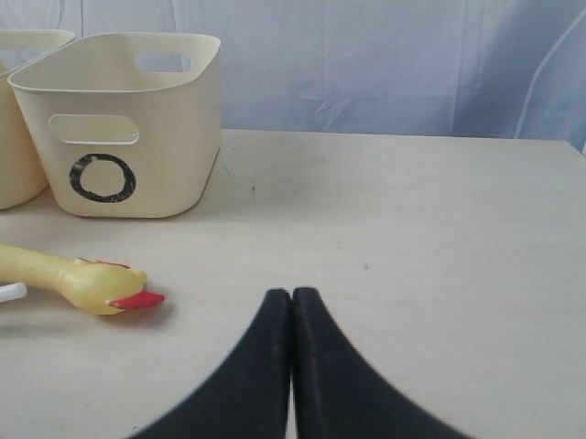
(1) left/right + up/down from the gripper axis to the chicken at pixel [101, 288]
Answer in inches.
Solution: left 5.6 and down 4.5
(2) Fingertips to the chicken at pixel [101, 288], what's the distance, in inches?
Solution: 10.7
